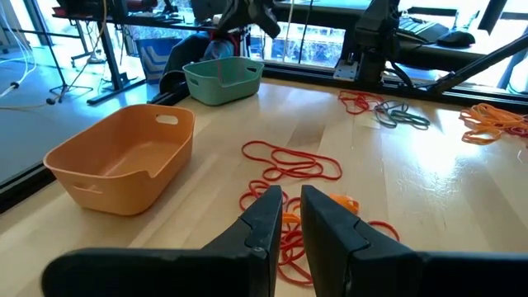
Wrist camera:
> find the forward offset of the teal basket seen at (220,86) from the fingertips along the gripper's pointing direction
around 40.4 cm
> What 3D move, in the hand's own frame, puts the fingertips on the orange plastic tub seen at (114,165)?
left by 20.2 cm; down by 7.5 cm; forward by 21.0 cm
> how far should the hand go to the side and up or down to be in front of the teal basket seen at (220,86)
left by 9.6 cm; up by 0.0 cm
